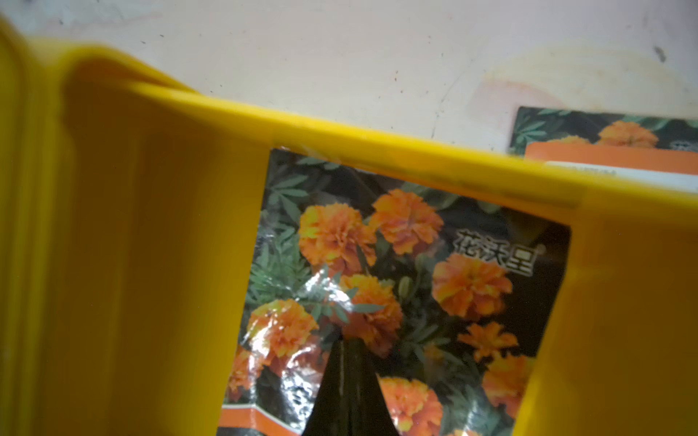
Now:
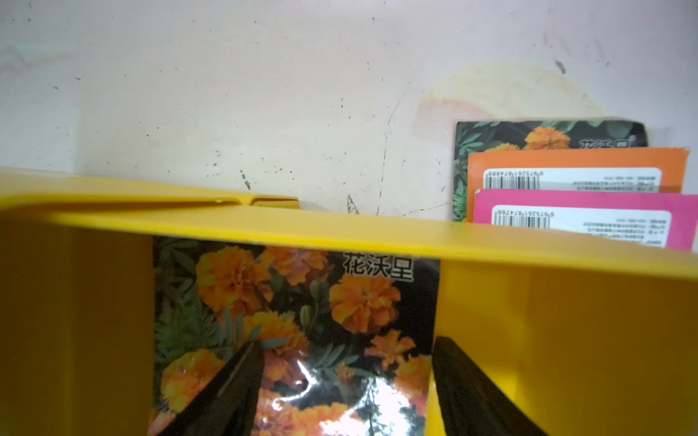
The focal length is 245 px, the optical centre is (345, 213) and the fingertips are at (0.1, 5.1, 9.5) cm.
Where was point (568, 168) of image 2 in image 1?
[652, 170]
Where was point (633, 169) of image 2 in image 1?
out of view
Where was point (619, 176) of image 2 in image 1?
out of view
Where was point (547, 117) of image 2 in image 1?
[631, 111]
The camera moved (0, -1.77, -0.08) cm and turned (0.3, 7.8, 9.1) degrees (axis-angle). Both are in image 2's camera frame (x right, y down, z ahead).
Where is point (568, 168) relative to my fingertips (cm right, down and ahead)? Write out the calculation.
In image 1: (652, 170)
Lens distortion: small
With the camera's turn undone = (652, 170) rotated by (-0.3, -7.8, -9.1) degrees = (570, 138)
Disparity in y = 138 - 168 = -30 px
Pixels from centre = 138 - 213 = -75 px
Depth = (focal length * move down - pixels from centre * move ahead) / disparity = (245 * (-1.77) - (-75) * (-0.08)) / (-30) = (-433.65 - 6) / (-30) = -439.65 / (-30) = 14.7 cm
Right of the camera: about 13.5 cm
Down from the camera: about -2.6 cm
Offset = (right, down, depth) - fingertips = (13.5, -2.6, 14.7) - (0.1, 5.1, 9.5) = (13.4, -7.7, 5.2) cm
Between the fingers? no
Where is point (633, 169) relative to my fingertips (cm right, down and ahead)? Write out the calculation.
In image 1: out of view, so can't triangulate
Depth: about 14.5 cm
Right of the camera: about 17.1 cm
Down from the camera: about -2.4 cm
Offset = (right, down, depth) - fingertips = (17.1, -2.4, 14.5) - (0.1, 5.1, 9.5) = (17.0, -7.5, 5.0) cm
Between the fingers? no
